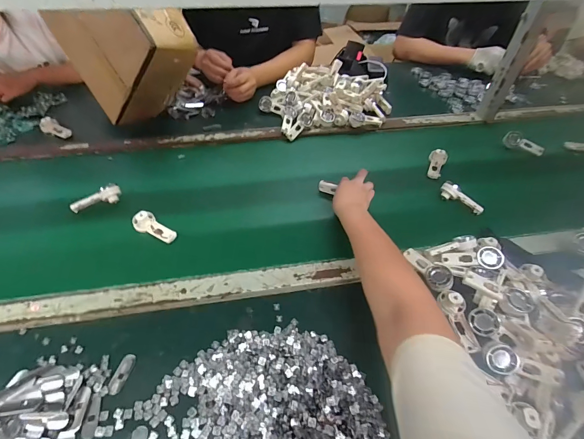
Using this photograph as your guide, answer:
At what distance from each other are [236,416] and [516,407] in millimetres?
355

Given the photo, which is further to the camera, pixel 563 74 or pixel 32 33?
pixel 563 74

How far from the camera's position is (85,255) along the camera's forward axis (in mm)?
693

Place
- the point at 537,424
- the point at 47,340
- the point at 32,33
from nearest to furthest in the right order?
the point at 537,424
the point at 47,340
the point at 32,33

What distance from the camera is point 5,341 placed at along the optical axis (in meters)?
0.455

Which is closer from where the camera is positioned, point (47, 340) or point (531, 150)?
point (47, 340)

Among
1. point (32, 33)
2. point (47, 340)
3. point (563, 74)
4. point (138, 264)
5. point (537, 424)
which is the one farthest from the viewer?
point (563, 74)

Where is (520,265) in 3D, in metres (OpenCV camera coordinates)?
(0.397, 0.079, 0.560)

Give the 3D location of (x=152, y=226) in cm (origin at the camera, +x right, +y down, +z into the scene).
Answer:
(-26.7, 1.3, 60.9)

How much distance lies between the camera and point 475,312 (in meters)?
0.479

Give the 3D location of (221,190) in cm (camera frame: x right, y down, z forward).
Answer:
(-17.5, -7.1, 78.7)

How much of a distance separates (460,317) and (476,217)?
0.834 feet

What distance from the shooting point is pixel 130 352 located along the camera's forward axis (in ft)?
1.499

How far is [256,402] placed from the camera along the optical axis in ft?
1.371

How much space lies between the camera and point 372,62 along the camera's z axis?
101.8 centimetres

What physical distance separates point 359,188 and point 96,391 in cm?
51.8

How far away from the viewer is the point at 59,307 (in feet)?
1.622

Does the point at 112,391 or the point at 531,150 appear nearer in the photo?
the point at 112,391

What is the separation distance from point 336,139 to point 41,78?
85.2 centimetres

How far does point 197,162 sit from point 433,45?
90.8 cm

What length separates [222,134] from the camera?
0.821 m

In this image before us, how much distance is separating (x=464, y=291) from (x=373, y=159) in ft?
1.249

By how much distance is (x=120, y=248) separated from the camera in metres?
0.726
